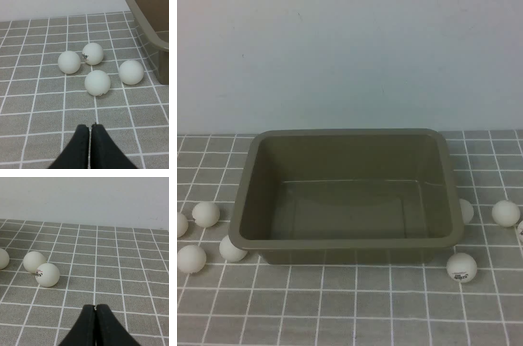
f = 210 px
the point at (109, 227) to the printed ball @ (47, 274) depth separation	22.0 cm.
proximity winner the point at (78, 339) vs the point at (163, 298)	The point at (78, 339).
the point at (114, 245)-to-point at (32, 215) depth gap	8.6 cm.
the point at (23, 193) camera range	54.1 cm.
the point at (107, 218) depth	57.2 cm.
direct distance the printed ball @ (47, 274)–the point at (32, 215)	27.9 cm.
